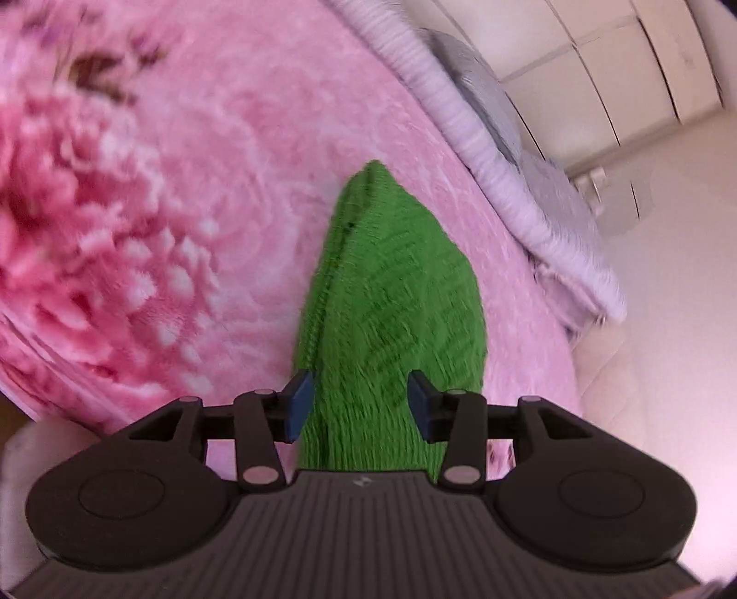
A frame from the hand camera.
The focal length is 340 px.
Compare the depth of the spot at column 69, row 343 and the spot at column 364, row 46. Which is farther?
the spot at column 364, row 46
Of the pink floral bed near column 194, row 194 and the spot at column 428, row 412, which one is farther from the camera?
the pink floral bed near column 194, row 194
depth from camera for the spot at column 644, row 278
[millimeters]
about 1214 millimeters
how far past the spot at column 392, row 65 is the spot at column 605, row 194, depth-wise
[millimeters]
about 988 millimeters
